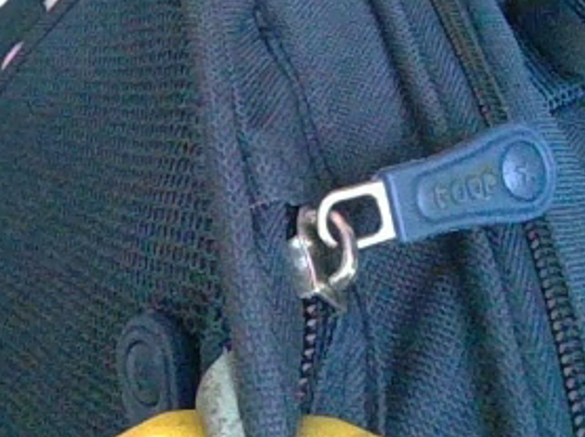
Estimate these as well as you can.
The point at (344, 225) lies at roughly 0.109 m from the camera.
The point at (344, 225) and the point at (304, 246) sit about 0.006 m from each other.
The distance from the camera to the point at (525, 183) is 0.117 m.
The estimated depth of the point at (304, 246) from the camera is 0.106 m.
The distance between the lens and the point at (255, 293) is 0.091 m.
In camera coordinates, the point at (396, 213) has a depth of 0.111 m.
